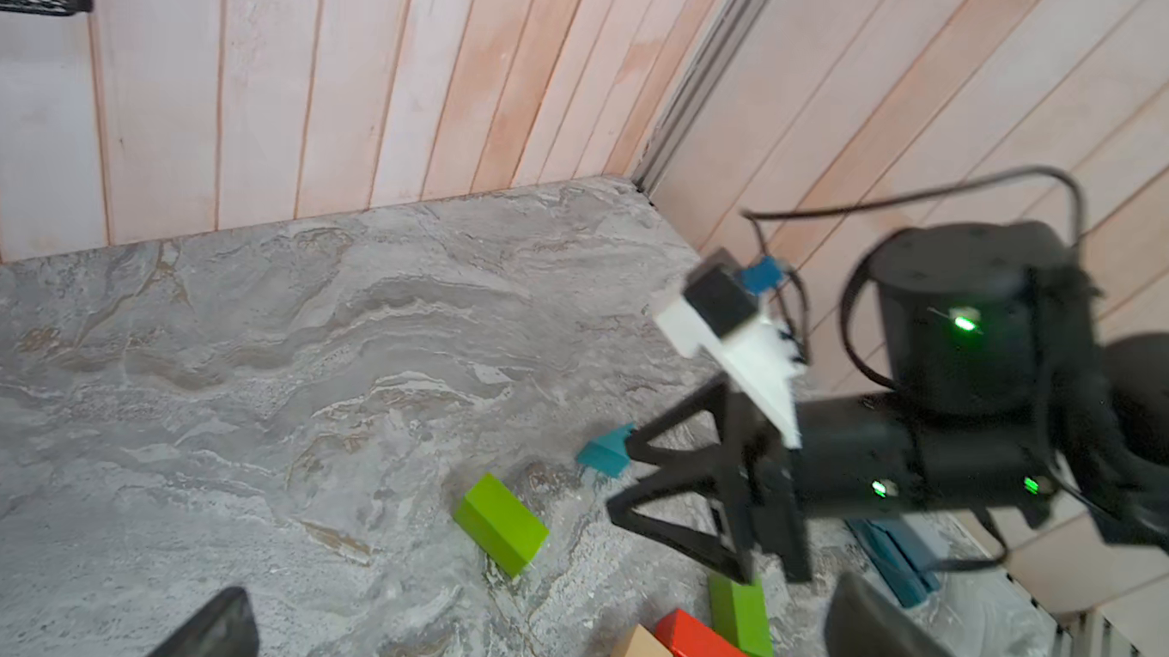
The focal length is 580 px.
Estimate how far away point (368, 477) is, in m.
0.405
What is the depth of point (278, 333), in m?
0.450
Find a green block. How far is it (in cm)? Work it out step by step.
Pixel: (496, 518)
Endpoints: (469, 491), (532, 557)
Size in the image = sqrt((532 - 469)^2 + (557 - 491)^2) = 91 px
True size: about 5.8 cm
Depth = focal length * true size / size in the image = 580 * 5.8 / 91 = 37.0 cm
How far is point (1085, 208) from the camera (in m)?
0.584
